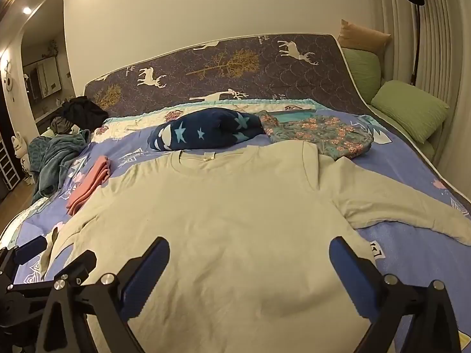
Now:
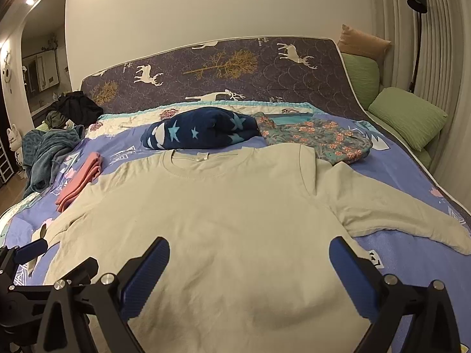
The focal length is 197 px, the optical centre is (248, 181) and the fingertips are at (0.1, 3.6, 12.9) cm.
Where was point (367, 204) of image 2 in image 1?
[368, 197]
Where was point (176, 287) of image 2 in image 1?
[188, 280]
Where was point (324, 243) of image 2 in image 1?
[327, 235]
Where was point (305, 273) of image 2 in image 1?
[310, 264]
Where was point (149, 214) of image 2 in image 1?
[161, 214]
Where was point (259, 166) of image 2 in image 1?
[265, 163]
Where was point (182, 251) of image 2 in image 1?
[192, 246]
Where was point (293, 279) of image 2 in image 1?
[300, 270]
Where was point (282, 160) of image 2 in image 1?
[286, 157]
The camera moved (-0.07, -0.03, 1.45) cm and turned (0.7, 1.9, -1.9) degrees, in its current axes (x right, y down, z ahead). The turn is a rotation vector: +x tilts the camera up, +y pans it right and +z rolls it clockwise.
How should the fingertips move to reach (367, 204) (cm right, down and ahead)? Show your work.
Same point in image 1: (368, 197)
Lens distortion: too large to triangulate
Estimated depth ≈ 26.3 cm
Right of the camera ≈ 18.2 cm
Down from the camera ≈ 3.6 cm
From the fingertips = (right, down, depth) − fingertips = (18.2, 3.6, 26.3) − (0.1, 3.6, 12.9) = (18.1, 0.0, 13.4) cm
Between the fingers? no
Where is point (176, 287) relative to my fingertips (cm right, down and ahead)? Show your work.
Same point in image 1: (188, 280)
Lens distortion: too large to triangulate
Estimated depth ≈ 17.8 cm
Right of the camera ≈ -7.7 cm
Down from the camera ≈ 11.2 cm
From the fingertips = (right, down, depth) − fingertips = (-7.7, 11.2, 17.8) − (0.1, 3.6, 12.9) = (-7.8, 7.6, 4.9) cm
Between the fingers? no
